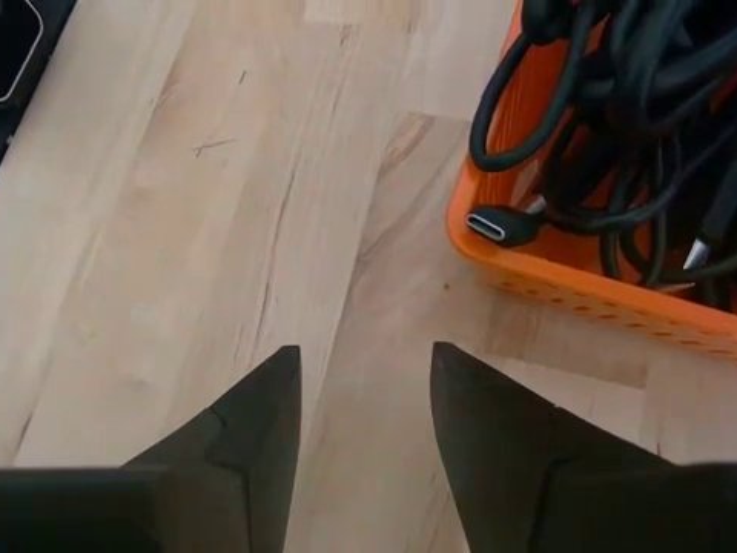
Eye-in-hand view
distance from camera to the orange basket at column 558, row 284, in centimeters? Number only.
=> 10.7
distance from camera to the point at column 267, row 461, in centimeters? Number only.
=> 6.5
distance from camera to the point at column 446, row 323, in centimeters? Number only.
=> 16.0
